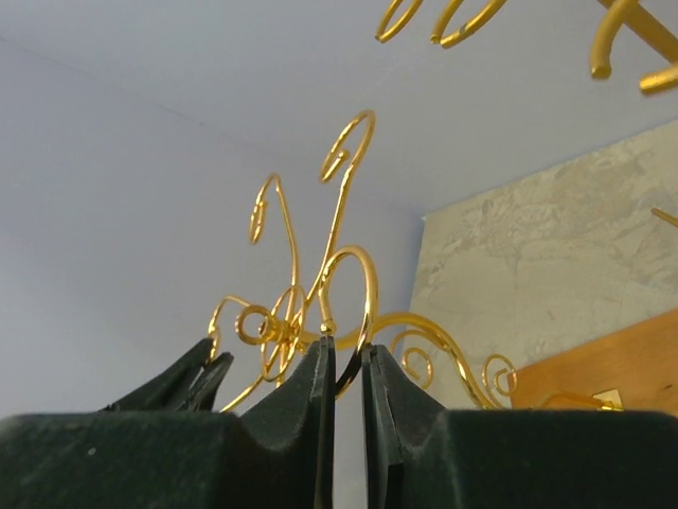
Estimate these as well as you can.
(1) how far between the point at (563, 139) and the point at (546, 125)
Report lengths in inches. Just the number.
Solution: 1.2
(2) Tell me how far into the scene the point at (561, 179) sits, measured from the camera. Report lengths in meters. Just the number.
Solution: 0.533
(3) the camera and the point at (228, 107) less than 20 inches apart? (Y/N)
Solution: N
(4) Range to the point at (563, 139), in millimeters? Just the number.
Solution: 505
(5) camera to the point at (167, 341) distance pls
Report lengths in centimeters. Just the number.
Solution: 61.7
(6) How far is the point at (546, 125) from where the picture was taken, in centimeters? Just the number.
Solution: 49.2
